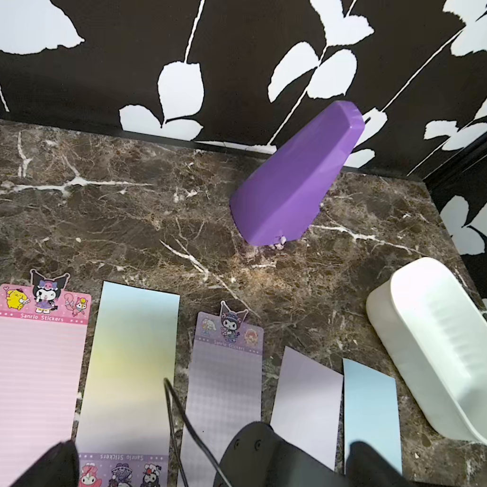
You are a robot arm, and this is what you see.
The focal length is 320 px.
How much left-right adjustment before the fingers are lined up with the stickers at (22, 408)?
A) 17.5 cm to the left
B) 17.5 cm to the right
A

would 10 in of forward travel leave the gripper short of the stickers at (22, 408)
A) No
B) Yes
A

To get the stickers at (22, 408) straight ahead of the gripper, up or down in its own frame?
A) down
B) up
A

